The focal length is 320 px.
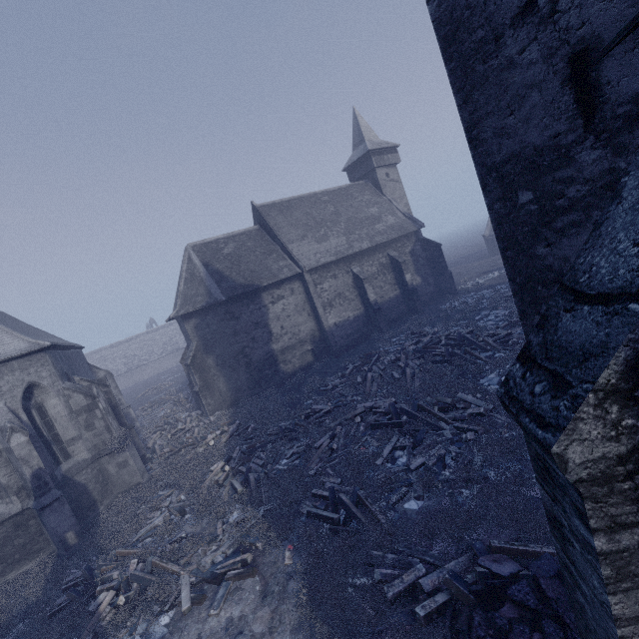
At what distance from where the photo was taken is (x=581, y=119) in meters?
3.62

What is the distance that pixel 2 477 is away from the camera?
11484 millimetres

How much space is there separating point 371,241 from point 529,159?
898 inches

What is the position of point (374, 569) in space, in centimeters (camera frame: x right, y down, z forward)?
(109, 494, 631)

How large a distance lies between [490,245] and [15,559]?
50437mm

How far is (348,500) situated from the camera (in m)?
8.34

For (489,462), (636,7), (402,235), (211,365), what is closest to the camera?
(636,7)

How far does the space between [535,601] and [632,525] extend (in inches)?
179

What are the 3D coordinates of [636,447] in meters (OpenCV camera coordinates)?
(1.47, 0.59, 1.48)

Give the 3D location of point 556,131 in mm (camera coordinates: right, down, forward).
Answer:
(2843, -2256, 3830)

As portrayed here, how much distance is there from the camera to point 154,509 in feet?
40.2

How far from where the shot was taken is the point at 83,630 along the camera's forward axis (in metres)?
7.77

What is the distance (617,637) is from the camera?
66.5 inches

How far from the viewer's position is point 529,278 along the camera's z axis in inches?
184

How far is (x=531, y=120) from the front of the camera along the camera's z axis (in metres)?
3.98

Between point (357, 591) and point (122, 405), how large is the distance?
76.5ft

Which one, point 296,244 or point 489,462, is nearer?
point 489,462

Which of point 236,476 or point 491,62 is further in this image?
point 236,476

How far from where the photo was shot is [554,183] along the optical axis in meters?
4.02

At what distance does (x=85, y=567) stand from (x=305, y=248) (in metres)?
20.6

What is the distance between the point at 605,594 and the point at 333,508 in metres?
7.73

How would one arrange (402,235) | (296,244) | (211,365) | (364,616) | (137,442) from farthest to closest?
(402,235), (296,244), (211,365), (137,442), (364,616)

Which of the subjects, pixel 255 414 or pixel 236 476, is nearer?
pixel 236 476
